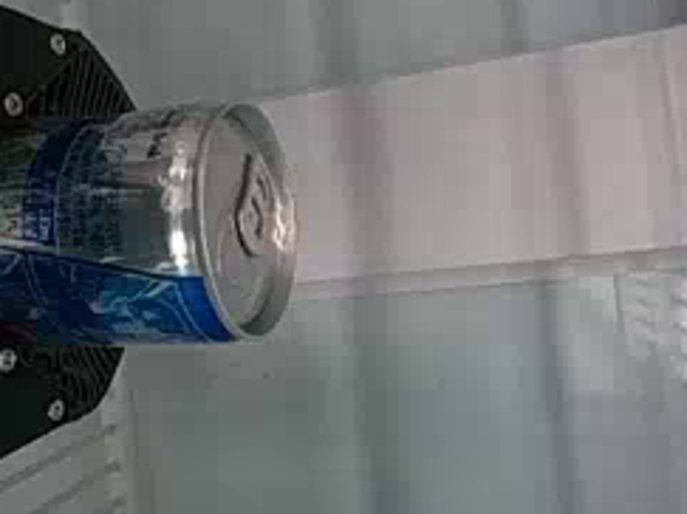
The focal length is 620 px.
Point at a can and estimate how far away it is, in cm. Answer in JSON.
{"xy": [100, 232], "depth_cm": 12.1}
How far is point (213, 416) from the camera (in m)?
0.308
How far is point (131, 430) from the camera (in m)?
0.301
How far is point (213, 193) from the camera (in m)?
0.124
